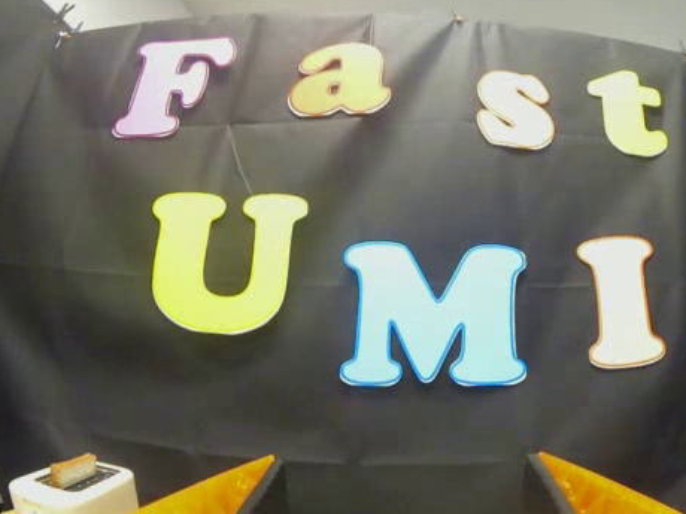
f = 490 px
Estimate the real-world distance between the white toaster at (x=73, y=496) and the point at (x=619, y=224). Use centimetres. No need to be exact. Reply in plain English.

As the crow flies, the white toaster at (x=73, y=496) to the point at (x=619, y=224) is 104 cm.

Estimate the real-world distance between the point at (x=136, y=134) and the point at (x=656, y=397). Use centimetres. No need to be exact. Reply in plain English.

As the crow flies, the point at (x=136, y=134) to the point at (x=656, y=397) is 125 cm.

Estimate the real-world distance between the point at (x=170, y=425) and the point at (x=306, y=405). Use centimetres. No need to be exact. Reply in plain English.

As the crow flies, the point at (x=170, y=425) to the point at (x=306, y=405) is 28 cm.

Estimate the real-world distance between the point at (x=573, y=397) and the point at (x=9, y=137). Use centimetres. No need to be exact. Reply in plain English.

As the crow flies, the point at (x=573, y=397) to the point at (x=9, y=137) is 153 cm.

